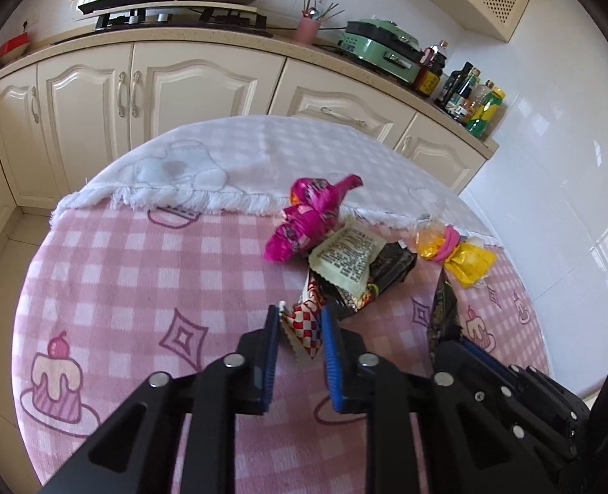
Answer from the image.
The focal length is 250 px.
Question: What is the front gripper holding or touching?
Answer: Red-and-white checked wrapper between its jaws; grip unclear

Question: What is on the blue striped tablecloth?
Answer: It's pink and white checked, with wrapped items on it

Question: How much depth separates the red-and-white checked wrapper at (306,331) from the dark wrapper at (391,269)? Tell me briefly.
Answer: The dark wrapper at (391,269) is farther by 4.2 cm.

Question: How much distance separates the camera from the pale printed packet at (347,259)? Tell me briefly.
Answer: 14.9 cm from the camera.

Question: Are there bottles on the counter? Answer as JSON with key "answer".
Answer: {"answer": "yes"}

